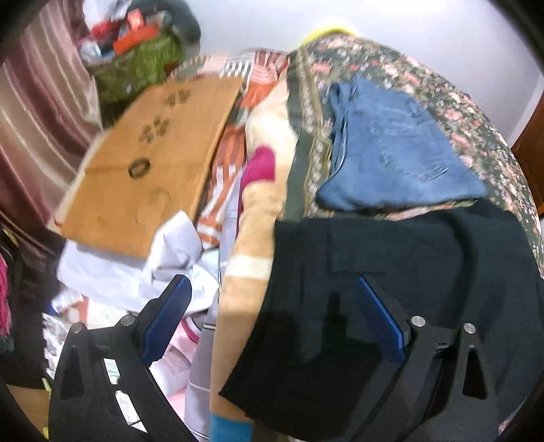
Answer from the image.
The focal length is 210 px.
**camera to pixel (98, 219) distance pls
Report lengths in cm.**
27.6 cm

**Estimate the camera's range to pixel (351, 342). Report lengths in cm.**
12.3 cm

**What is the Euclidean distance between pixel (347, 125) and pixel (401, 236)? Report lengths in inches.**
9.0 in

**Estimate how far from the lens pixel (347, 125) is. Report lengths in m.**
0.310 m

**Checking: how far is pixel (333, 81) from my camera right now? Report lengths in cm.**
37.2 cm

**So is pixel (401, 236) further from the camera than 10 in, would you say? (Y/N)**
N

